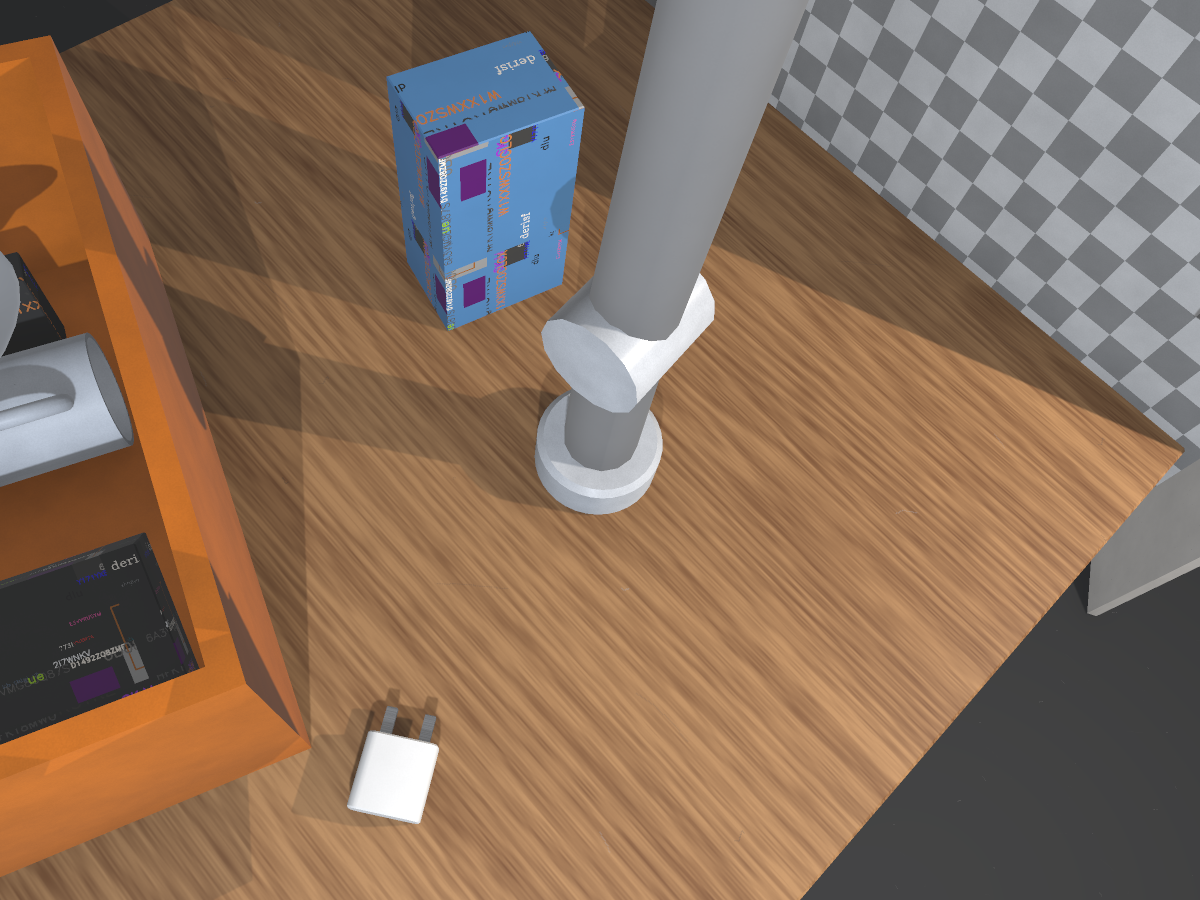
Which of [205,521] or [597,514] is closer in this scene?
[205,521]

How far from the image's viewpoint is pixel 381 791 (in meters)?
0.522

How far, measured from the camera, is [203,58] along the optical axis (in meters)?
0.753

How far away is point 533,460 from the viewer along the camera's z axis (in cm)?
63.8

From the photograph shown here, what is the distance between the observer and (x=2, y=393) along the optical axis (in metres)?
0.538

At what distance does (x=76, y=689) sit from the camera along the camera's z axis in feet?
1.576

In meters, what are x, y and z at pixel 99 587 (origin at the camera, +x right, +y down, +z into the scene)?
(-0.248, 0.068, 0.480)

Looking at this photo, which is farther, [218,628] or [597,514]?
[597,514]

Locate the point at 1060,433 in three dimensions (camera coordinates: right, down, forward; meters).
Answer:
(0.328, -0.012, 0.692)

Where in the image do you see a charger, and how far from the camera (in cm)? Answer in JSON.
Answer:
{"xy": [395, 772], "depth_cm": 52.6}

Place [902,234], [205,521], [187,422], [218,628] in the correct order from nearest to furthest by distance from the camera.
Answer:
[218,628] < [205,521] < [187,422] < [902,234]

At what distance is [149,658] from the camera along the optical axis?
1.606 ft

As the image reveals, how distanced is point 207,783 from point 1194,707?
138.4 cm

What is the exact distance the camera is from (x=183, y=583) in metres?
0.408

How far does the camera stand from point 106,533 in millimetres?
583

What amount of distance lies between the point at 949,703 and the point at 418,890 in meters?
0.332

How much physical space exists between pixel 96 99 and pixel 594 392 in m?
0.495
